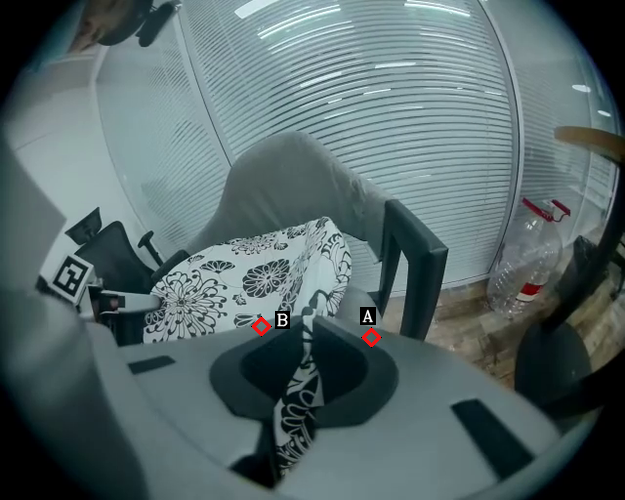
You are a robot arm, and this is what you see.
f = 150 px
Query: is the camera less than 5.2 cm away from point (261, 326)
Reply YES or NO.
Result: NO
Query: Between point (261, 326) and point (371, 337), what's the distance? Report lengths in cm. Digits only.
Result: 5.2
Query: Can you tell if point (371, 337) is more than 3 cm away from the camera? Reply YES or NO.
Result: YES
